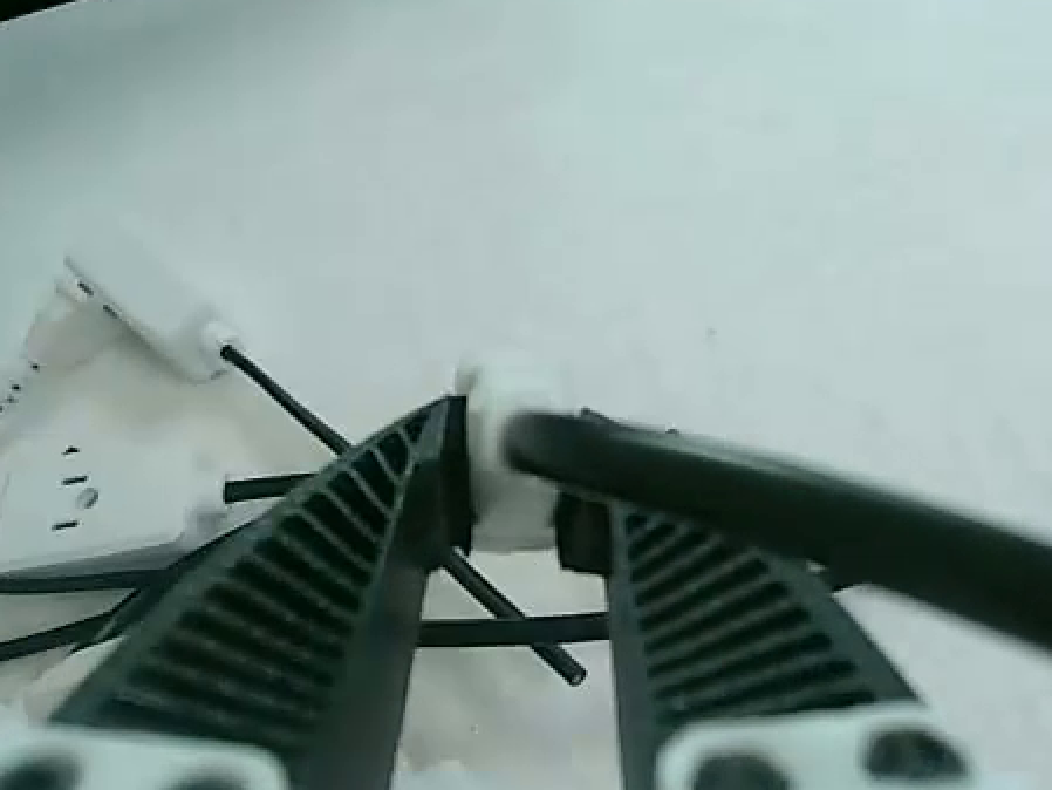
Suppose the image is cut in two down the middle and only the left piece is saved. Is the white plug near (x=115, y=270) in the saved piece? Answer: yes
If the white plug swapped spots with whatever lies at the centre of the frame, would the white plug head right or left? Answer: right
